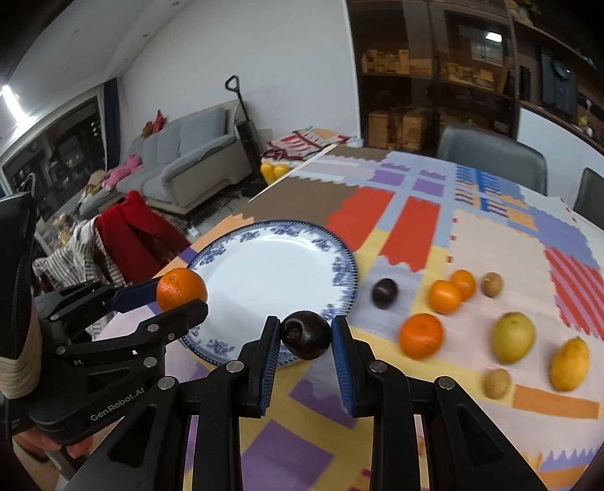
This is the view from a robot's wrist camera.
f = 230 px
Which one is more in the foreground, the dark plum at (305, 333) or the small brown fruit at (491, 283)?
The dark plum is closer.
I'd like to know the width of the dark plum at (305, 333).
About 0.024 meters across.
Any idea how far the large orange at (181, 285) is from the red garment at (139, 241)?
Estimated: 0.415 meters.
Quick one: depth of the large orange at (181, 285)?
About 0.152 meters from the camera.
